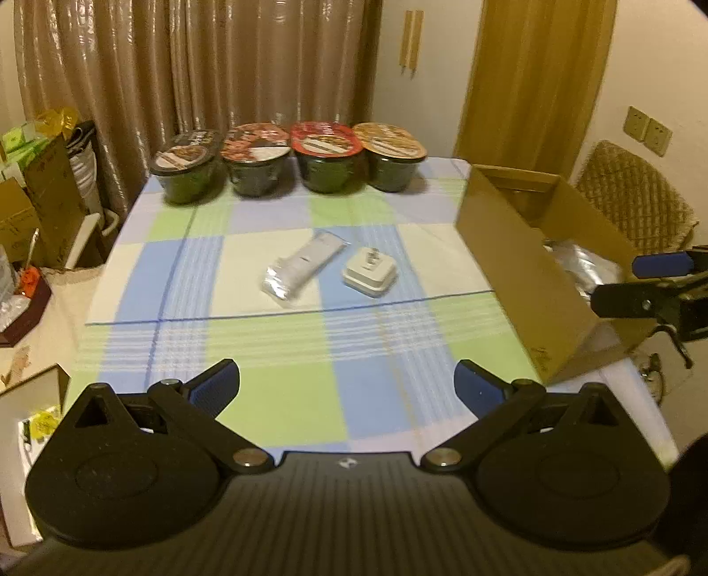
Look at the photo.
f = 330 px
Query: Express the location of the white plug adapter relative to the camera as a 3D vector in inches, with the axes being x right, y down, z forward.
Result: (1.1, -0.3, 16.9)
Query: so where's the white wrapped packet relative to the camera? x, y, z please, in inches, axes x right, y down, z forward.
Result: (-2.3, -0.7, 17.5)
